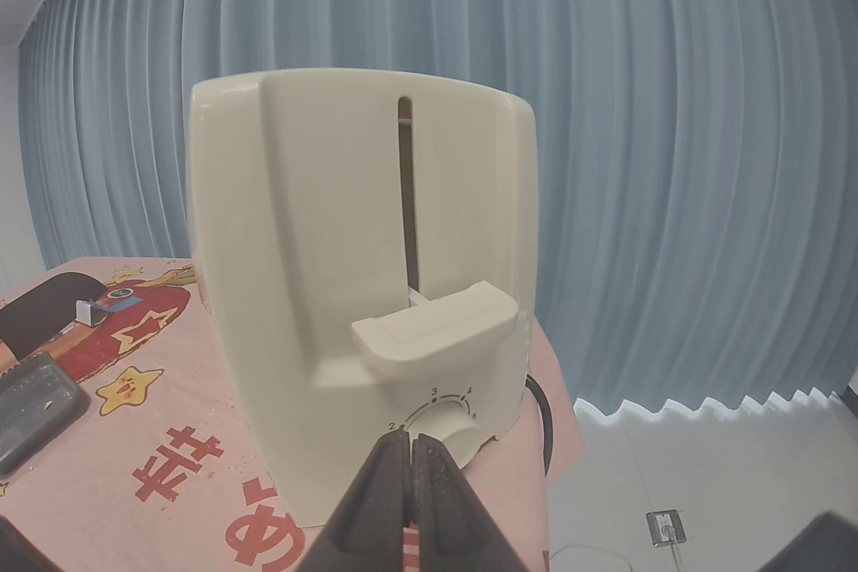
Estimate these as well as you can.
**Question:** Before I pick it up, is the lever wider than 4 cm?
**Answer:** no

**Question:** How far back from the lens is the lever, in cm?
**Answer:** 9.0

